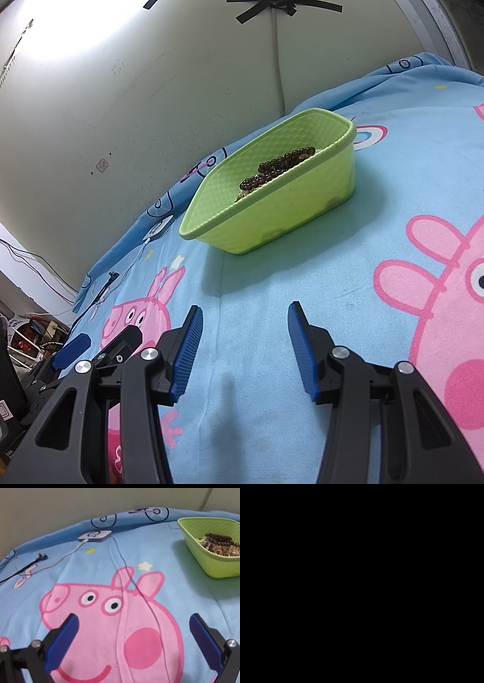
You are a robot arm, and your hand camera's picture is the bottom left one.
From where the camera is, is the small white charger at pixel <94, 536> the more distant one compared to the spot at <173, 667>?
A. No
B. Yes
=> B.
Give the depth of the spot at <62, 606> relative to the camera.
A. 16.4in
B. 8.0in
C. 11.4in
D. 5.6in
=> B.
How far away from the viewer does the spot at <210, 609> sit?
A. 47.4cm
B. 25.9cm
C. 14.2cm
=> C.
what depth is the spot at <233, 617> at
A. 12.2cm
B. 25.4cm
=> A.
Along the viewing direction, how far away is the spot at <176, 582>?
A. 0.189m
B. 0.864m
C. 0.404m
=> A.
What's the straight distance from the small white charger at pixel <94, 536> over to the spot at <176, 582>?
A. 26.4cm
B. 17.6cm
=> A.
